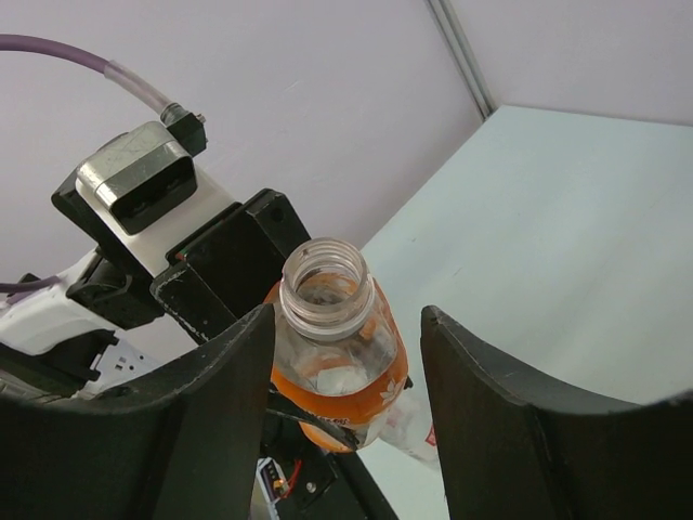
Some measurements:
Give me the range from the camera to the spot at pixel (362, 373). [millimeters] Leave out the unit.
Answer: 157
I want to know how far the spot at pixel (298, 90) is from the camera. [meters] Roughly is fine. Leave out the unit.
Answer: 0.78
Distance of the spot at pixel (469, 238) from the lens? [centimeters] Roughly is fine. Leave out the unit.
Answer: 75
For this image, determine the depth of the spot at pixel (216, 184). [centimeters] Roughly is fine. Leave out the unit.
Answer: 24
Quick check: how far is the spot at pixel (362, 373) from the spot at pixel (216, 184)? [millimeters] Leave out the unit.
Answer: 141
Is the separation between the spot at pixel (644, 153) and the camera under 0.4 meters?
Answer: nope
